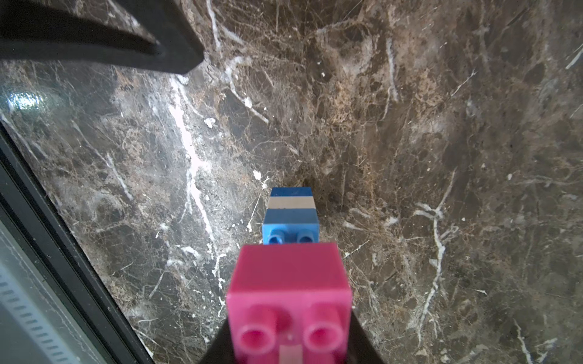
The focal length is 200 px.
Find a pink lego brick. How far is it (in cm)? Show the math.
Location: (288, 294)
Edges: (226, 303), (351, 303)
Apparent size = 351 - 226 = 125 px
Physical size ≈ 3.5 cm
Distance = focal length * physical size / apparent size = 200 * 3.5 / 125 = 5.6 cm
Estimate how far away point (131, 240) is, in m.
0.228
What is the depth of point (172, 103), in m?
0.185
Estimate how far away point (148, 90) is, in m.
0.182
